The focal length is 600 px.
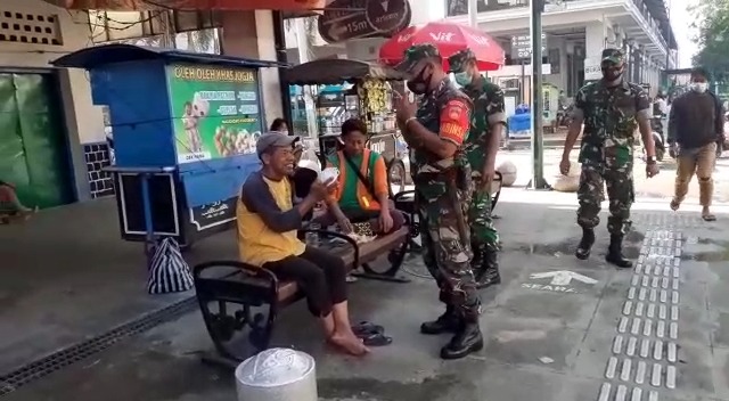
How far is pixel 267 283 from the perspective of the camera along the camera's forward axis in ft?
10.4

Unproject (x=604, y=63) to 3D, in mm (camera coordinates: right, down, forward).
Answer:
(1833, -1049, 4602)

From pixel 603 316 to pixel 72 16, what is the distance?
365 inches

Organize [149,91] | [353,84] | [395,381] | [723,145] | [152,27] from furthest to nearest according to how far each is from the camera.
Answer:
[152,27] > [353,84] > [723,145] > [149,91] > [395,381]

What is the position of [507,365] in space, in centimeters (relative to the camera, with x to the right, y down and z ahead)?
(76, 87, 319)

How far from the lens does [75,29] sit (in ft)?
32.1

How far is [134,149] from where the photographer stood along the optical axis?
5.32 m

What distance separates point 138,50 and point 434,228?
9.93ft

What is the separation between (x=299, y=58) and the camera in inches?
661

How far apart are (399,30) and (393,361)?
6.90 m

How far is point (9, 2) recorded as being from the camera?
28.6 feet

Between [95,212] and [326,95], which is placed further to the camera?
[326,95]

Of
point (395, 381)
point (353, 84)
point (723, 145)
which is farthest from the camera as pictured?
point (353, 84)

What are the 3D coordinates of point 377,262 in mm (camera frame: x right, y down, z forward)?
(114, 542, 5254)

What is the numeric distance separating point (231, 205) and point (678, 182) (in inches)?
189

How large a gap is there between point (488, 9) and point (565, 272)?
56.3ft

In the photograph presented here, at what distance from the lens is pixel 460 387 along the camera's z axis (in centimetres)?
297

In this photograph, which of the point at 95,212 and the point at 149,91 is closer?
the point at 149,91

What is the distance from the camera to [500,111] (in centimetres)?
436

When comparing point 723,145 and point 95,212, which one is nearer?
point 723,145

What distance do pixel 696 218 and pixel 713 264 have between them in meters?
1.88

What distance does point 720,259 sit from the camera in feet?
16.2

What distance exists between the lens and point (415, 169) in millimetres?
3389
